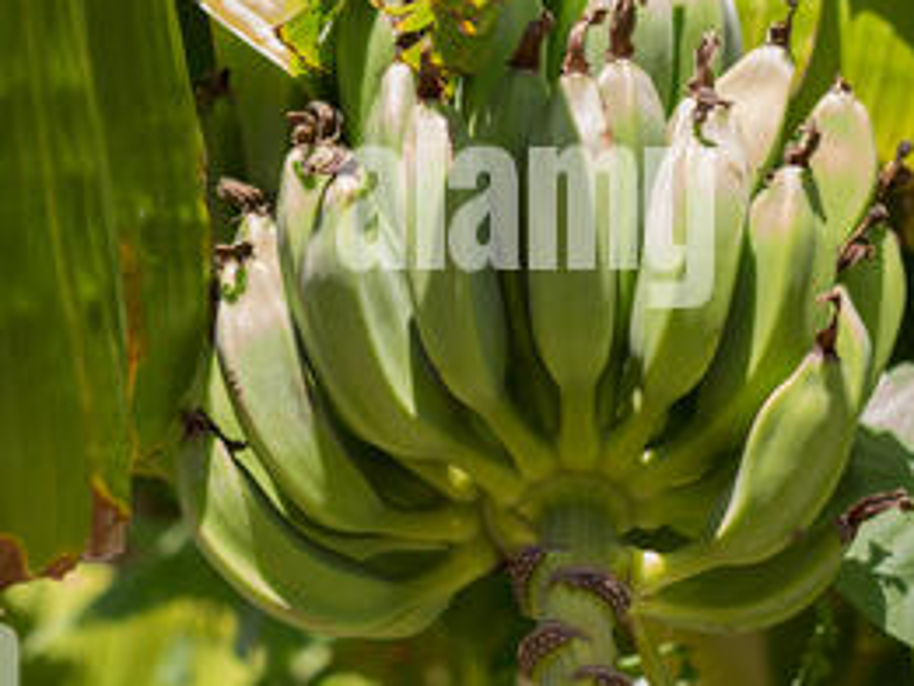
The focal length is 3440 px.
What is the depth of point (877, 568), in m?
1.38
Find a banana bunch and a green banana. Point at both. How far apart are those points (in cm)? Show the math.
Banana bunch: at (551, 351), depth ≈ 127.0 cm
Green banana: at (572, 246), depth ≈ 126.3 cm
Offset across the image ≈ 4.0 cm
Depth offset = 127.0 − 126.3 = 0.7 cm
Straight-line distance = √(offset across the image² + depth offset²) = √(4.0² + 0.7²) = 4.1 cm
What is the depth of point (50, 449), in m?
1.32
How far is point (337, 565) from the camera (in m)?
1.32
